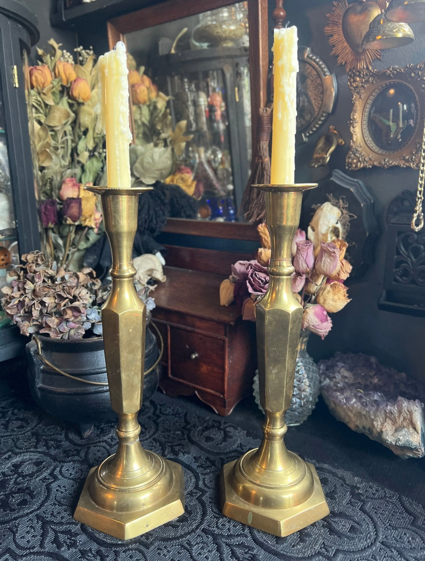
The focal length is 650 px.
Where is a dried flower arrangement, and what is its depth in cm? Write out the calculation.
Position in the image: (67, 150)
Endpoints: (52, 39), (74, 270)
Size in pixels = √((74 − 52)² + (270 − 39)²) = 232 px
Real size ≈ 31.2 cm
Distance = focal length × real size ÷ size in pixels = 650 × 31.2 ÷ 232 = 87.4 cm
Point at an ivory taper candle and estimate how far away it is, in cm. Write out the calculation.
Position in the image: (284, 106)
Endpoints: (283, 184), (286, 27)
Size in pixels = √((286 − 283)² + (184 − 27)²) = 157 px
Real size ≈ 13.1 cm
Distance = focal length × real size ÷ size in pixels = 650 × 13.1 ÷ 157 = 54.2 cm
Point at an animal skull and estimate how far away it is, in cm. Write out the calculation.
Position in the image: (325, 225)
Endpoints: (314, 249), (333, 205)
Size in pixels = √((333 − 314)² + (249 − 205)²) = 48 px
Real size ≈ 5.5 cm
Distance = focal length × real size ÷ size in pixels = 650 × 5.5 ÷ 48 = 74.5 cm
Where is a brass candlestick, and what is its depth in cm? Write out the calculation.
Position in the image: (270, 464)
Endpoints: (270, 532), (284, 187)
Size in pixels = √((284 − 270)² + (532 − 187)²) = 345 px
Real size ≈ 31.8 cm
Distance = focal length × real size ÷ size in pixels = 650 × 31.8 ÷ 345 = 59.9 cm
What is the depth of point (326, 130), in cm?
77.7
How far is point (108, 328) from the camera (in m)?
0.574
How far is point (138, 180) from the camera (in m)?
0.918
